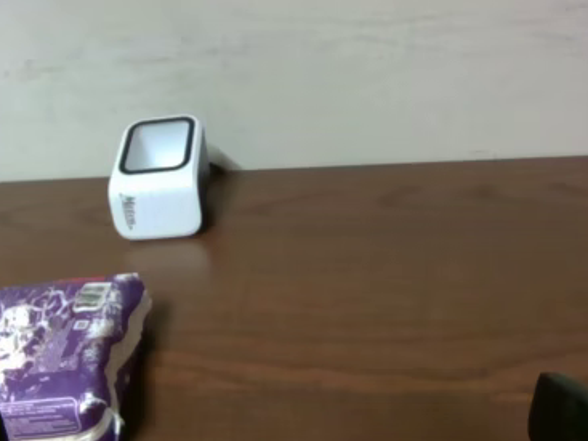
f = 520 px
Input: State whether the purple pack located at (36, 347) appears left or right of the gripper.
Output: left
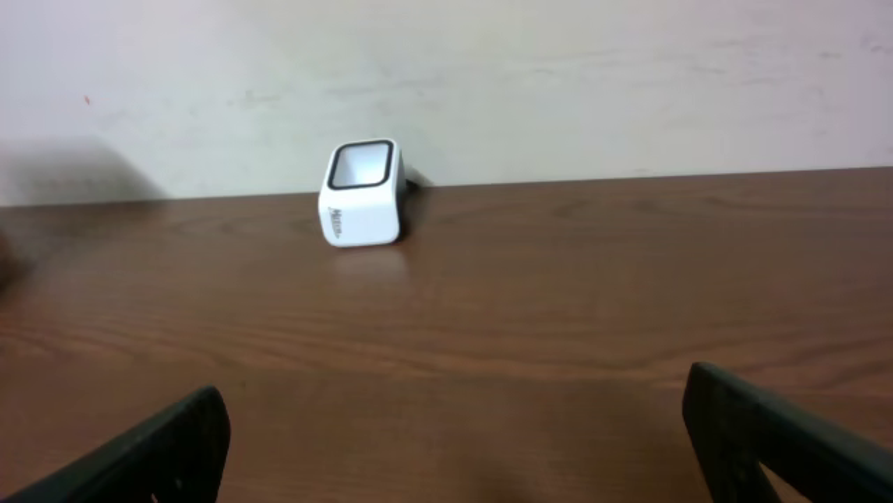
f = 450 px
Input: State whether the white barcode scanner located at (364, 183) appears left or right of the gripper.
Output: left
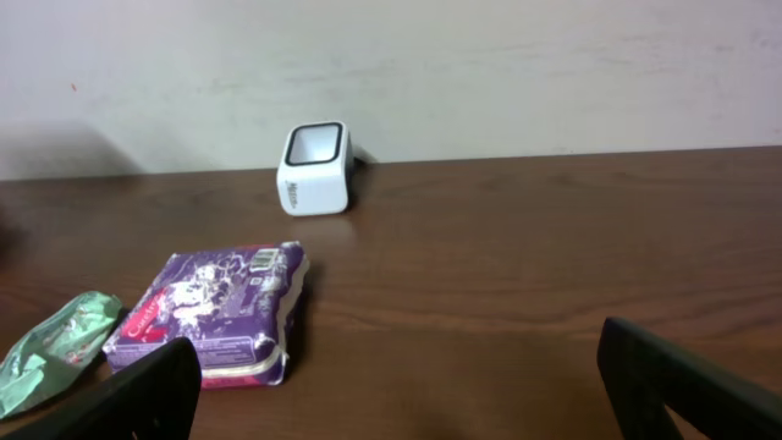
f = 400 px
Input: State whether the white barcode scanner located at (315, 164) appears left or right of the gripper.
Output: left
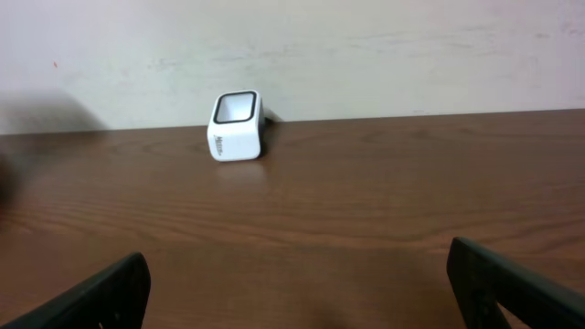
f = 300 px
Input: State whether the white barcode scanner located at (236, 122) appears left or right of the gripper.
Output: left
